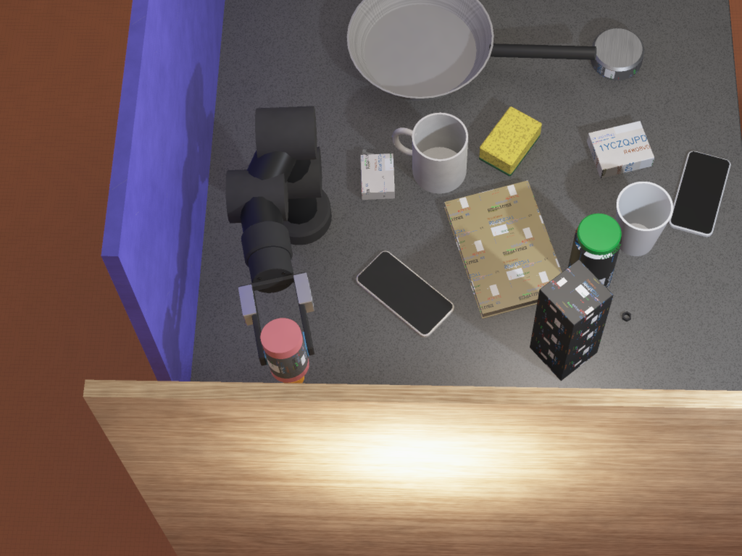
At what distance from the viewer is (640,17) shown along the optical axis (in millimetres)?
2432

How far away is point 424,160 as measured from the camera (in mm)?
2221

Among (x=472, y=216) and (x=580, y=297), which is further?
(x=472, y=216)

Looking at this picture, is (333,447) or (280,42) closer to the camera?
(333,447)

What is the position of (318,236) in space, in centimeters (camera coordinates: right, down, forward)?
(-8.2, -6.5, 225.9)

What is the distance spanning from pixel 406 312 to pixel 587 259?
288 millimetres

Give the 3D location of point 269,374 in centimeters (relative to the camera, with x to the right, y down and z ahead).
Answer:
(-15.2, 14.5, 217.6)

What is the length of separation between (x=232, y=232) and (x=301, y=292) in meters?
0.367

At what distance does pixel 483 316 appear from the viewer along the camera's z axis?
2.201m

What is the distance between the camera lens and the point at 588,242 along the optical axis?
6.848 feet

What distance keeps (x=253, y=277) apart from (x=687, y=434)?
635 mm

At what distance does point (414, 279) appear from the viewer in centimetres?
222.8

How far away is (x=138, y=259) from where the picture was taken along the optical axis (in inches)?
70.15

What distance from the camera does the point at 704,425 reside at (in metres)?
1.611

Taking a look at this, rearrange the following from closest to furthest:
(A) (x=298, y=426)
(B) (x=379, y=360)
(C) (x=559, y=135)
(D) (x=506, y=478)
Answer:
(A) (x=298, y=426) < (D) (x=506, y=478) < (B) (x=379, y=360) < (C) (x=559, y=135)

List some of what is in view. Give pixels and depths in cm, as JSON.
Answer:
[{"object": "box", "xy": [377, 177], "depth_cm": 228.9}, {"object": "bottle", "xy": [285, 350], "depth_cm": 185.1}]

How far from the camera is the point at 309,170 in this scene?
212.2 cm

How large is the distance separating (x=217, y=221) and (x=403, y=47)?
437 mm
